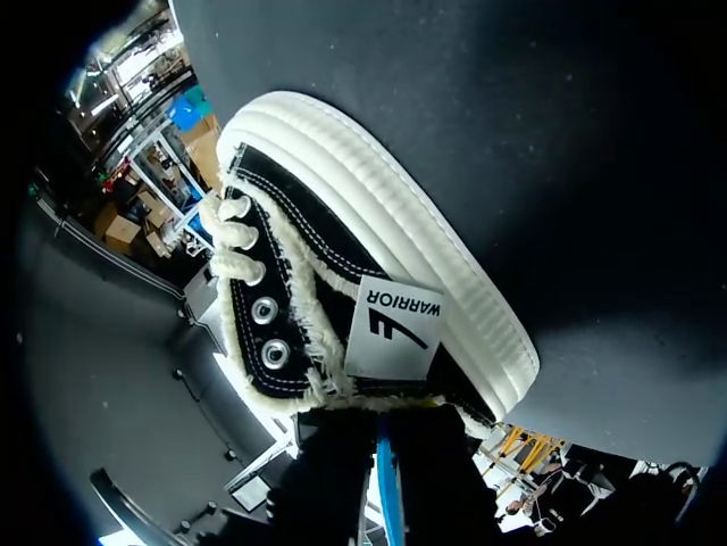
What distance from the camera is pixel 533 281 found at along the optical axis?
0.248 feet

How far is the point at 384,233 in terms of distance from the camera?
0.09 meters

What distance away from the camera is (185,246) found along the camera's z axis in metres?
2.33

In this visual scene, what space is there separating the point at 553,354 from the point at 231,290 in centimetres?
15.5

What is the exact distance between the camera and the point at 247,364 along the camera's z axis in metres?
0.09

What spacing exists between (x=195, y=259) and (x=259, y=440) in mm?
2677

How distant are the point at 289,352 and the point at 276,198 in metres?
0.06

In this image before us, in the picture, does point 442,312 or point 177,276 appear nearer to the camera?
point 442,312

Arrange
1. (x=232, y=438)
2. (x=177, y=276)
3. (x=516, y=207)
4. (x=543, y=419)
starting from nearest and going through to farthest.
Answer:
(x=516, y=207), (x=543, y=419), (x=232, y=438), (x=177, y=276)

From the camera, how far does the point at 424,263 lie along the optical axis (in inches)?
3.49

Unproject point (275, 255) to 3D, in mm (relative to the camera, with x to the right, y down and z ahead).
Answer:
(-44, -15, 94)

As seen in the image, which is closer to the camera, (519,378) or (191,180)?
(519,378)

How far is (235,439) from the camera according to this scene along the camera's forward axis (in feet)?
7.54

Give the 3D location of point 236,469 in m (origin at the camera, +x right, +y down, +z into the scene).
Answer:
(-1.842, 2.330, 2.028)

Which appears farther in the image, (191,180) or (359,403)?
(191,180)

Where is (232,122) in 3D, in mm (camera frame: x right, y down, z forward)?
(-86, -99, 95)

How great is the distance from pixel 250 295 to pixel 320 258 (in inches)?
1.41

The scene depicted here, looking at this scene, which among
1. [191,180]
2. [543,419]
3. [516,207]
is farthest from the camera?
[191,180]

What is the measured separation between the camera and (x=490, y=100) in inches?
1.60

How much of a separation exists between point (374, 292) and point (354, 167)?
0.05 m

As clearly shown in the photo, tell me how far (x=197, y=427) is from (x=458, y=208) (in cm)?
356.8

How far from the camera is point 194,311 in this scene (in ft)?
9.09

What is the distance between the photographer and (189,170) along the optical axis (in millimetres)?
1724
